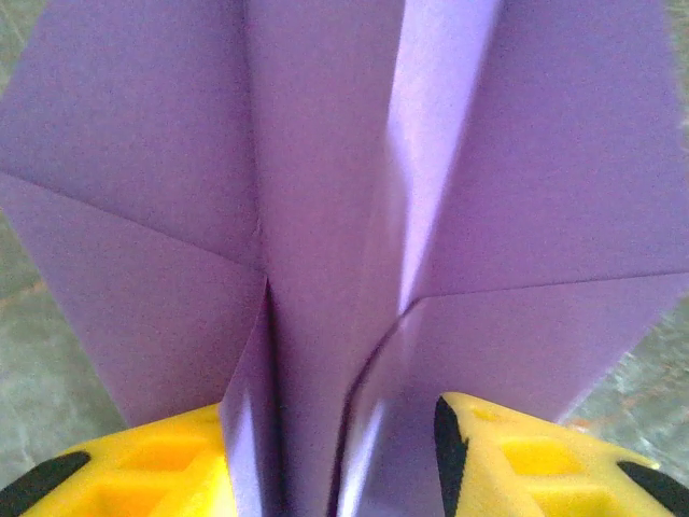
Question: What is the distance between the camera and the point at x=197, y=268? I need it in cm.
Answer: Somewhere near 9.3cm.

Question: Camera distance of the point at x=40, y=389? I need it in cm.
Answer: 9.0cm from the camera.

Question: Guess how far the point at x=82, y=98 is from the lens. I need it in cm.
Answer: I'd say 8.9cm.

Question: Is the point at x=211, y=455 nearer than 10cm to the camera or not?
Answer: Yep.

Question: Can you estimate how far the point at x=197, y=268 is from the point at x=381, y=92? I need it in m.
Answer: Around 0.053m.

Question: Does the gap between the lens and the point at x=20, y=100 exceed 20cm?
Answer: Nope.

